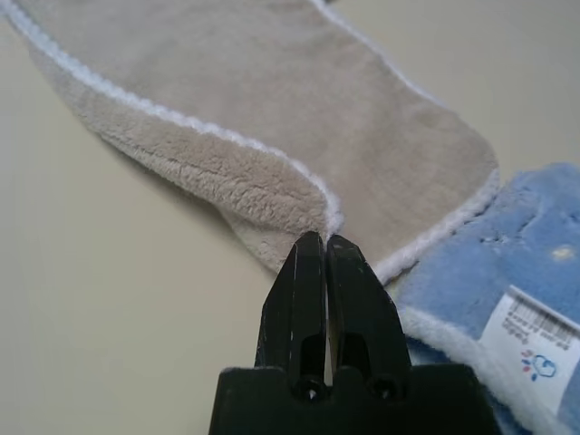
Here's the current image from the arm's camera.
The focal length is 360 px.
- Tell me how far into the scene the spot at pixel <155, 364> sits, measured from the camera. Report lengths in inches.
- 5.4 inches.
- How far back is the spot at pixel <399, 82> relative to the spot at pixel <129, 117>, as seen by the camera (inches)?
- 3.0 inches.
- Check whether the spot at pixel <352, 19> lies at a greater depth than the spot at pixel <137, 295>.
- Yes.
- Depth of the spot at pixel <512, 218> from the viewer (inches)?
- 5.6 inches.
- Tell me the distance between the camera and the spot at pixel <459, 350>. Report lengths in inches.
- 4.1 inches.
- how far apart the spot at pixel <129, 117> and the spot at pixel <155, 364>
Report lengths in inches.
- 4.8 inches.
